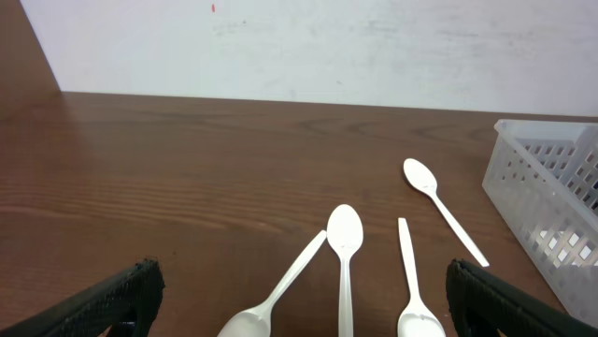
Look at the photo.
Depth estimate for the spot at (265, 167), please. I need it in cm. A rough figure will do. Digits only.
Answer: 43
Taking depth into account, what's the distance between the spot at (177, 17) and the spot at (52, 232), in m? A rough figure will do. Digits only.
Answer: 0.40
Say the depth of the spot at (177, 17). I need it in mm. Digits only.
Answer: 537
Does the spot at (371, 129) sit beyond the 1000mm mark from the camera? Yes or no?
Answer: No.
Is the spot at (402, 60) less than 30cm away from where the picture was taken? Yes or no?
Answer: No.
